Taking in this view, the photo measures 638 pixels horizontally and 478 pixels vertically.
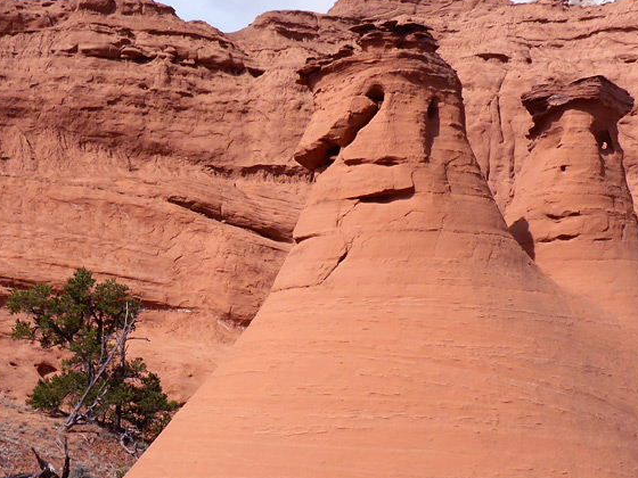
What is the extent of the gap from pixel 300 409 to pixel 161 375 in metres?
19.3

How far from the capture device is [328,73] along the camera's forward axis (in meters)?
8.73

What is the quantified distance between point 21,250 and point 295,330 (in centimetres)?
2365

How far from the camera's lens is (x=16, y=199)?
30.4 meters

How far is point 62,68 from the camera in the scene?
3424cm

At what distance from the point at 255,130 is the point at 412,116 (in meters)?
27.1

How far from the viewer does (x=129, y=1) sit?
1496 inches

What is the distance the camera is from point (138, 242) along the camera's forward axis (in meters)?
30.1

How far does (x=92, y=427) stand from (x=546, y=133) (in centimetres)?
1296

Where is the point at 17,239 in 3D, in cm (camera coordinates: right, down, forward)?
(-983, 0, 2920)

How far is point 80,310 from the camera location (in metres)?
22.6

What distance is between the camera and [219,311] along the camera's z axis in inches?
1142

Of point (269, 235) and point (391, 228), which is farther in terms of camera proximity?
point (269, 235)

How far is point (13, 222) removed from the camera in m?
29.8

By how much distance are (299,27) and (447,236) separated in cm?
3522

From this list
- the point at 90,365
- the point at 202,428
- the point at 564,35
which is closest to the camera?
the point at 202,428

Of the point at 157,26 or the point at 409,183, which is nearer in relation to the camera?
the point at 409,183

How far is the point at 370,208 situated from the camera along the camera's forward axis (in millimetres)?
7806

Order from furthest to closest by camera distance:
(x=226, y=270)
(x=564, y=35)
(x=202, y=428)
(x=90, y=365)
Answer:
(x=564, y=35) → (x=226, y=270) → (x=90, y=365) → (x=202, y=428)

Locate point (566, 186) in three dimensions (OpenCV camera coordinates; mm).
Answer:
(2490, -521, 9460)

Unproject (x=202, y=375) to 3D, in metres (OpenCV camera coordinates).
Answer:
(-3.32, 3.87, 25.51)

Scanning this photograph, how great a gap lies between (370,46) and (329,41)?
33.6 metres
